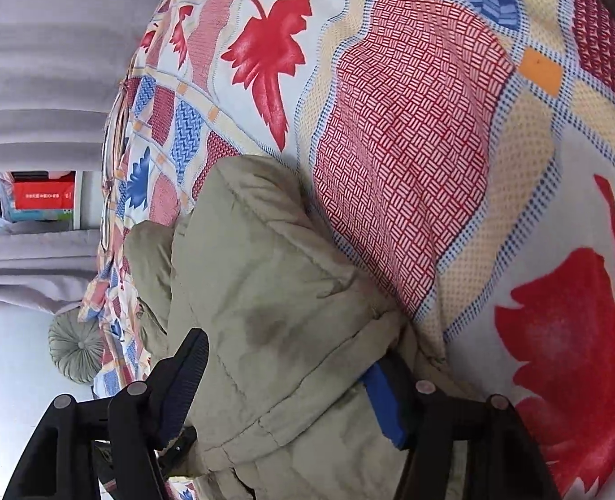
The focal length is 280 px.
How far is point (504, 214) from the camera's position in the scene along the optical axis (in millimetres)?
76

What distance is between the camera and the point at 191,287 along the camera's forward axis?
0.18 meters

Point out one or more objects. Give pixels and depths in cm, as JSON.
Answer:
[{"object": "bed", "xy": [422, 137], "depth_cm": 9.9}]

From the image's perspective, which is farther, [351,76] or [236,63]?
[236,63]

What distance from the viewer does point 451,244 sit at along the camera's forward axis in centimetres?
9.7

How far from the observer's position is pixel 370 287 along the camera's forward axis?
0.12 m

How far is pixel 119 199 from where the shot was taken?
58.0 cm

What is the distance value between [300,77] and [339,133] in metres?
0.06

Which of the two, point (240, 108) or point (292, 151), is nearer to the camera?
point (292, 151)

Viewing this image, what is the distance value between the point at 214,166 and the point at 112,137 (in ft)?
2.18

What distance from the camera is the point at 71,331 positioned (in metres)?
0.84

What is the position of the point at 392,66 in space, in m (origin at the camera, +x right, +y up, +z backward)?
(0.042, 0.085, -0.103)

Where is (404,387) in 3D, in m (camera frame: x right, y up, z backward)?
(0.033, -0.044, -0.079)

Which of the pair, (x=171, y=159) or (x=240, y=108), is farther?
(x=171, y=159)

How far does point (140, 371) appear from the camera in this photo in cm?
55.3

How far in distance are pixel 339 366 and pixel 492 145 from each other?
3.98 inches

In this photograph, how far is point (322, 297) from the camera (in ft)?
0.39

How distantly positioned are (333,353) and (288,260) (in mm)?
47
